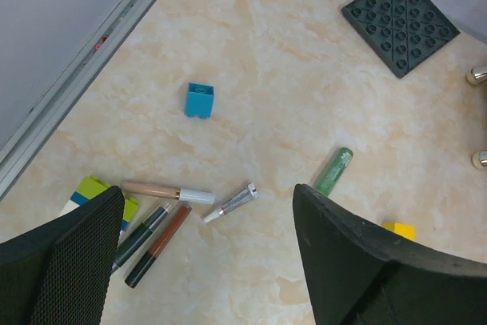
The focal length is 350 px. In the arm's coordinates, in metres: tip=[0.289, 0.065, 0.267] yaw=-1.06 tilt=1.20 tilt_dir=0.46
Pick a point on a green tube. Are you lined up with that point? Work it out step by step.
Green tube: pixel (328, 179)
Spot straight below the gripper: (176, 236)
Offset right in the picture ≈ 0.177 m
Offset up in the picture ≈ 0.068 m
Picture right, in the arm's axes = (cos(yaw), sin(yaw)) = (cos(-1.06), sin(-1.06)) = (0.489, -0.872)
Picture up, in the arm's axes = (-sin(yaw), cos(yaw)) = (0.872, 0.489)
Move = offset right × picture right + offset up × picture up = 0.177 × (0.489, -0.872) + 0.068 × (0.872, 0.489) = (0.146, -0.121) m
New position = tip + move = (0.289, 0.065) + (0.146, -0.121) = (0.435, -0.056) m
Length of the move = √(0.146² + (-0.121)²) = 0.190 m
Lined up (within 0.02 m)? 0.190 ≥ 0.02, so no
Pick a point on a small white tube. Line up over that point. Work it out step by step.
Small white tube: pixel (248, 194)
Spot straight below the gripper: (176, 236)
Offset right in the picture ≈ 0.080 m
Offset up in the picture ≈ 0.048 m
Picture right, in the arm's axes = (cos(yaw), sin(yaw)) = (cos(-1.06), sin(-1.06)) = (0.489, -0.872)
Picture up, in the arm's axes = (-sin(yaw), cos(yaw)) = (0.872, 0.489)
Move = offset right × picture right + offset up × picture up = 0.080 × (0.489, -0.872) + 0.048 × (0.872, 0.489) = (0.081, -0.046) m
New position = tip + move = (0.289, 0.065) + (0.081, -0.046) = (0.370, 0.019) m
Length of the move = √(0.081² + (-0.046)²) = 0.093 m
Lined up before moving (within 0.02 m)? 0.093 ≥ 0.02, so no
